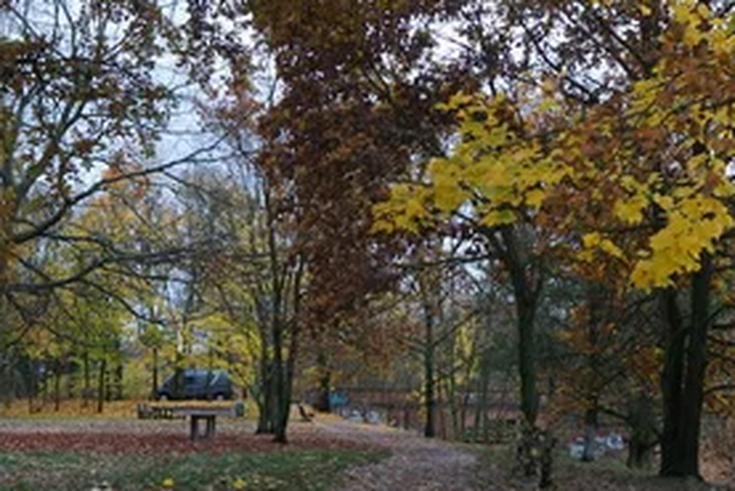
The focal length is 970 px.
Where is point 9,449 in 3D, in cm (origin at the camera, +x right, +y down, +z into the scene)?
(-572, 326, 1519)

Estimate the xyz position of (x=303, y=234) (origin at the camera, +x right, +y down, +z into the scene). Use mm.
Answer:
(-948, -155, 14222)

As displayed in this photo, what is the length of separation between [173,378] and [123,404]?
2377 mm

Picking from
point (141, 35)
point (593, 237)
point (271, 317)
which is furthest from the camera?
point (271, 317)

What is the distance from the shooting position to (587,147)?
409cm

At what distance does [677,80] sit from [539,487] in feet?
29.1

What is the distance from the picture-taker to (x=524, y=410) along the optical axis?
13572mm

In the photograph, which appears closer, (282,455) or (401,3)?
(401,3)

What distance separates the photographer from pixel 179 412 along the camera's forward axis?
1154 inches

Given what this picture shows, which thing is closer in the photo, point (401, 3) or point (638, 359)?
point (401, 3)

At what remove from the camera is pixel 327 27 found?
10838mm

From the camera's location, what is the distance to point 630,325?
52.1 feet

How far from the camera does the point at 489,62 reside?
12.1 meters

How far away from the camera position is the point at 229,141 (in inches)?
807

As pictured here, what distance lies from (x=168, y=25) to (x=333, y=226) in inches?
140

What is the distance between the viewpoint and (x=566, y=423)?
25.0 metres

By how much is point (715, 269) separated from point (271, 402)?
42.6 ft

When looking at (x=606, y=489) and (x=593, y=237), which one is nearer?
(x=593, y=237)

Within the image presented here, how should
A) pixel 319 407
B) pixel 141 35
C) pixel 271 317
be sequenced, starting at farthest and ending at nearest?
pixel 319 407
pixel 271 317
pixel 141 35

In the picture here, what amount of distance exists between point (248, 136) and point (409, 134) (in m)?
9.57

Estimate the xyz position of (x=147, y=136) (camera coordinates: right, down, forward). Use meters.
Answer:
(-2.81, -1.39, 12.22)

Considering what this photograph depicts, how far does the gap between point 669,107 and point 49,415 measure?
30.4 meters

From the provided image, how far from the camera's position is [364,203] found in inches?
454
